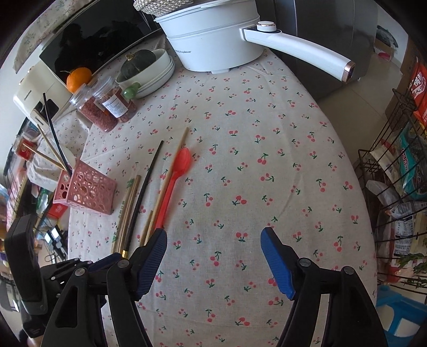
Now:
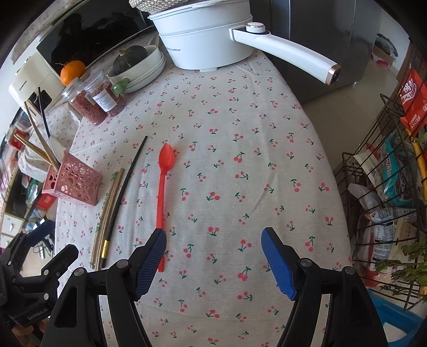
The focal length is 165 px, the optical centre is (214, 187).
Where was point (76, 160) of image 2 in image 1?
[88, 167]
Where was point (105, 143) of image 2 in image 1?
[118, 150]
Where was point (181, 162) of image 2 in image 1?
[202, 166]
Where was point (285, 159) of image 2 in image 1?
[309, 159]
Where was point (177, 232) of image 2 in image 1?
[203, 239]
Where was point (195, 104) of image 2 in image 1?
[211, 106]
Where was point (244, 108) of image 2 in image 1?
[262, 109]
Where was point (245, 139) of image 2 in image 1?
[267, 140]
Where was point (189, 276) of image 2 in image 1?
[217, 285]
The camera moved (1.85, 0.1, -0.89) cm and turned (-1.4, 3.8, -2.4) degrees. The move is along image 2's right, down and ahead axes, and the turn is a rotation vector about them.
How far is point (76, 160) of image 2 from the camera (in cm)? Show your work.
Match in image 1: (88, 167)
Lens distortion: too large to triangulate
Estimated depth ≈ 20.7 cm
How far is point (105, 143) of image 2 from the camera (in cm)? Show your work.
Match in image 1: (118, 150)
Lens distortion: too large to triangulate
Estimated depth ≈ 30.2 cm
